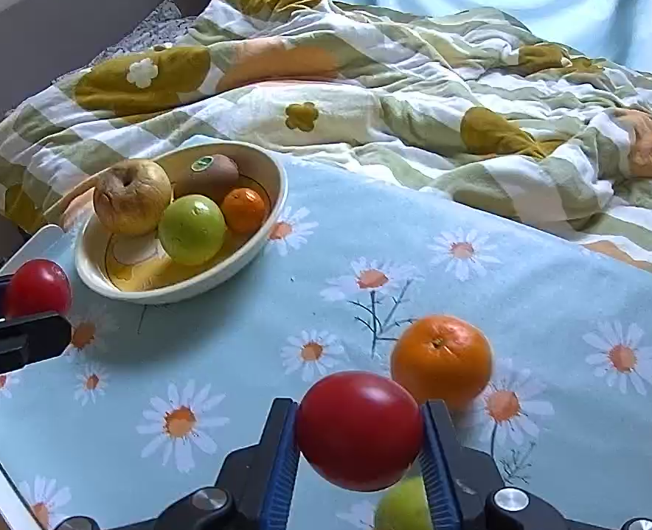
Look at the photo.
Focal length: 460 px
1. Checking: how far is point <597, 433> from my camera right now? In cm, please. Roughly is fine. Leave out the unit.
23
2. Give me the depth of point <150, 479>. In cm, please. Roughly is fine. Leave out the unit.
25
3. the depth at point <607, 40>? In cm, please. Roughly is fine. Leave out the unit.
111
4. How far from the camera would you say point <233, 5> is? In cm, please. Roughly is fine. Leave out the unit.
109
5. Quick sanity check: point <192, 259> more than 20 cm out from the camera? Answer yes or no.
yes
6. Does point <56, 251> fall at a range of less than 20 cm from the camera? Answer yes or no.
no
